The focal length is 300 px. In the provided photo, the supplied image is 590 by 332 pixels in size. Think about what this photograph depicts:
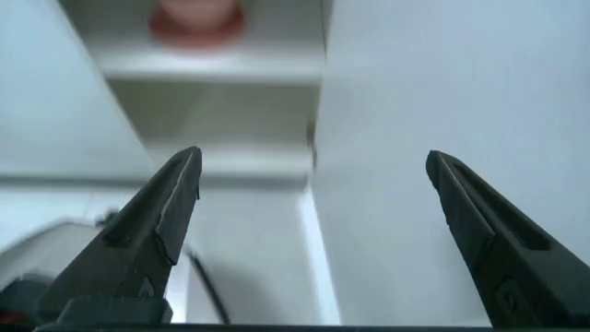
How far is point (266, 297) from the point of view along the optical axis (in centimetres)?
64.3

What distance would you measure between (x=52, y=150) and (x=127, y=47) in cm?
33.6

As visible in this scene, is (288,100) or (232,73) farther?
(288,100)

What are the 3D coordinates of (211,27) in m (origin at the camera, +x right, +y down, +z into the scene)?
(-0.134, -0.222, 0.474)

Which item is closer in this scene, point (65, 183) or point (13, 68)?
point (13, 68)

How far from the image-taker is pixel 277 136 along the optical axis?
715 mm

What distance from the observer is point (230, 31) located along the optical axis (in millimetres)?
485

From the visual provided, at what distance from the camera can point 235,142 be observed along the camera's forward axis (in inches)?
27.82

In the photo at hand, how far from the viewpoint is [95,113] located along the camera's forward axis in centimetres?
52.8

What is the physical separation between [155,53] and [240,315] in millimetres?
522

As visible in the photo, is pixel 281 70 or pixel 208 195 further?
pixel 208 195

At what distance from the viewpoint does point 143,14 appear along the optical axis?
51.5 cm

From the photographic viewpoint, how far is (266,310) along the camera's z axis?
62.9 cm

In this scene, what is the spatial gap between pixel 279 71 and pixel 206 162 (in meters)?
0.32

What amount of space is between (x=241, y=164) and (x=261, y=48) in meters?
0.28

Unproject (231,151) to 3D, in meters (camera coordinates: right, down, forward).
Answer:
(-0.147, -0.034, 0.693)

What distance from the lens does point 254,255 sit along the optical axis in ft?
2.26

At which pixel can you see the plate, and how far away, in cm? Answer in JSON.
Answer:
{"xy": [196, 40], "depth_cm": 47.0}
